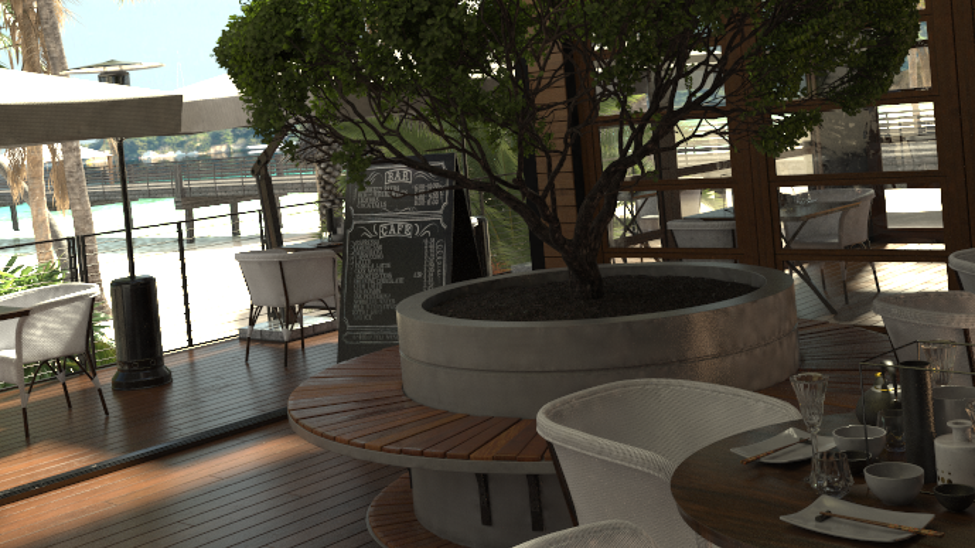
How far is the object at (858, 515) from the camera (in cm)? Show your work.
Edges: (781, 517), (933, 518)
Real size ≈ 29.2 cm
Apparent size = √((933 − 781)² + (518 − 517)²) = 152 px
Focal length ≈ 1250 px
Depth = focal length × real size / apparent size = 1250 × 29.2 / 152 = 240.1 cm
